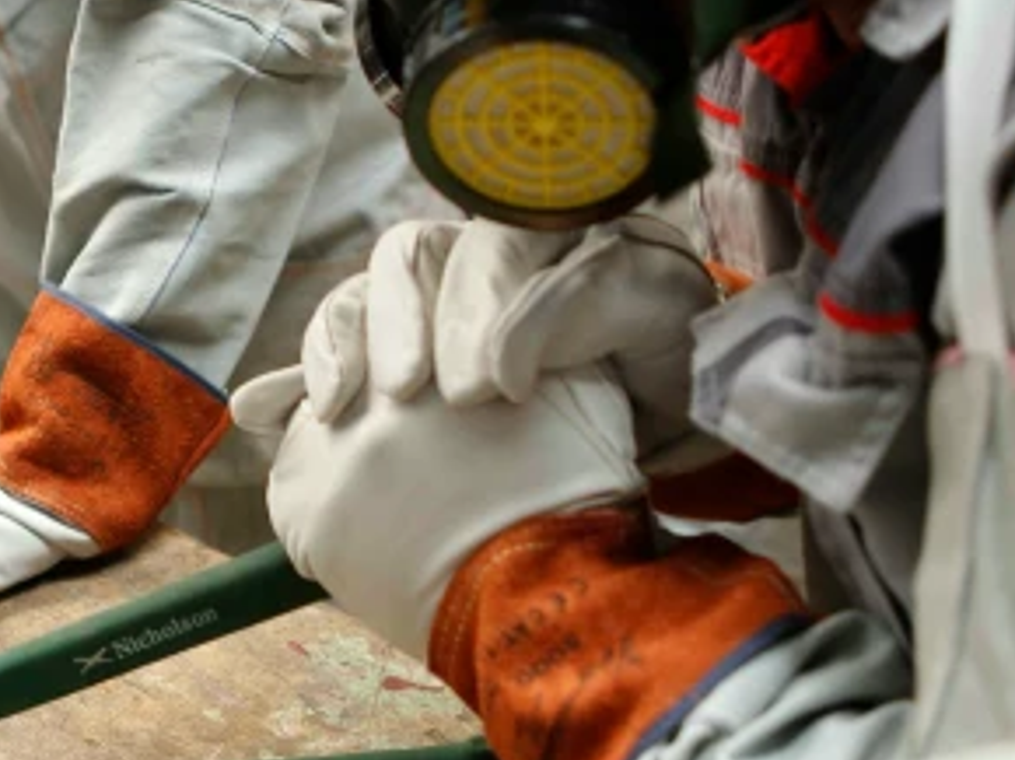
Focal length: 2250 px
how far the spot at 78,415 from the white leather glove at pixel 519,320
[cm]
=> 29.9 cm.
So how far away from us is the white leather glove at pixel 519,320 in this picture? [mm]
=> 759 mm.
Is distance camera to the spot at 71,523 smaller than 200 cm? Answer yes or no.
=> Yes.
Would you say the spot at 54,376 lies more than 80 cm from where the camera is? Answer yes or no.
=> Yes.
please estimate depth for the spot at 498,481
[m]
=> 0.768 m.
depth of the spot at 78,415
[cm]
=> 100.9 cm.
